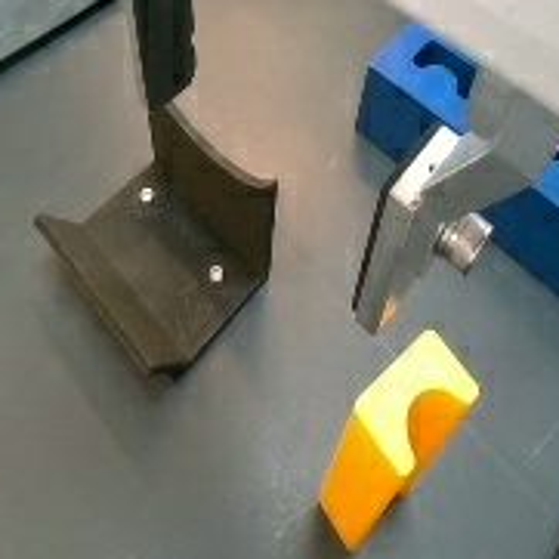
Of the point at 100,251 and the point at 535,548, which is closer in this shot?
the point at 535,548

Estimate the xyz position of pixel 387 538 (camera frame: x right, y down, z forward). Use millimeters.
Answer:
(60, 109, 277)

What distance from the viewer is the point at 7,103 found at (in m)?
0.400

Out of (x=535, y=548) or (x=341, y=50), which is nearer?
(x=535, y=548)

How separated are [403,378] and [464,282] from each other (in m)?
0.173

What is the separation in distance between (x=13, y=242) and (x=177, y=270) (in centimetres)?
12.6

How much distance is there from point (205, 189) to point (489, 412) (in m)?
0.215

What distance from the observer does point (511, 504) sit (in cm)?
29.2

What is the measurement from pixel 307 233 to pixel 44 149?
0.221 m

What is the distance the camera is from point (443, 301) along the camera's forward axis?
34.9 cm

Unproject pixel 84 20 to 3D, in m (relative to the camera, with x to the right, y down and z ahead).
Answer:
(-0.192, -0.193, 0.456)

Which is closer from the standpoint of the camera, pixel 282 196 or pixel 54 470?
pixel 54 470

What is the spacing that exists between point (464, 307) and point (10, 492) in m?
0.306

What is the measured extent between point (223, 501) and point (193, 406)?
4.8 cm

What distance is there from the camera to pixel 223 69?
1.438 ft

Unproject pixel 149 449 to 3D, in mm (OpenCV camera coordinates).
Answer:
(-78, 77, 285)

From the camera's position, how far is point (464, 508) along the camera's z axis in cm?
28.8

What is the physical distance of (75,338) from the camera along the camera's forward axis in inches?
12.26

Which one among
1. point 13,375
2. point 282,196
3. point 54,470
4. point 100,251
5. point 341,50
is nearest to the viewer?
point 54,470

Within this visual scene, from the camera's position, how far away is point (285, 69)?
1.457 ft

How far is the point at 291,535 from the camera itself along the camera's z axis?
272 millimetres

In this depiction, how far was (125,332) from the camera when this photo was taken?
275 mm

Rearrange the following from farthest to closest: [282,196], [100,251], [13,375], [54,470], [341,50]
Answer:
[341,50], [282,196], [100,251], [13,375], [54,470]
